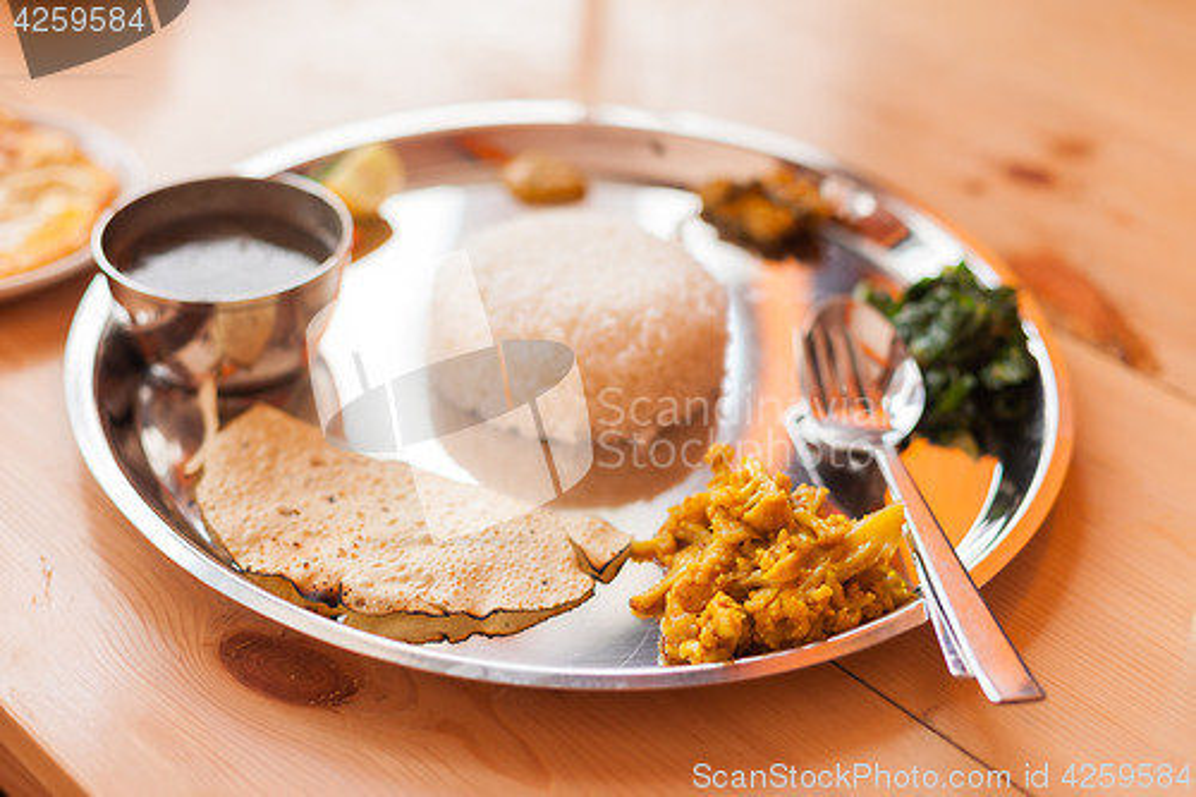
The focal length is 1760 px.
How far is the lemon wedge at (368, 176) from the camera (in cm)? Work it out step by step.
Edge pixels: (341, 200), (393, 148)
Physical span ≈ 2.8 cm
Apparent span = √((393 − 341)² + (200 − 148)²) = 74 px
Distance from the camera = focal length × physical span / apparent span = 1760 × 2.8 / 74 = 66.6 cm
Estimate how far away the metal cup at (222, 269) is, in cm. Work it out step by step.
Edge pixels: (93, 257), (350, 257)
Physical span ≈ 8.4 cm
Apparent span = 350 − 93 = 257 px
Distance from the camera = focal length × physical span / apparent span = 1760 × 8.4 / 257 = 57.5 cm
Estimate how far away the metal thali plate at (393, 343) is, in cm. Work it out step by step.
Edge pixels: (62, 355), (1076, 437)
Physical span ≈ 34.0 cm
Apparent span = √((1076 − 62)² + (437 − 355)²) = 1017 px
Distance from the camera = focal length × physical span / apparent span = 1760 × 34.0 / 1017 = 58.8 cm
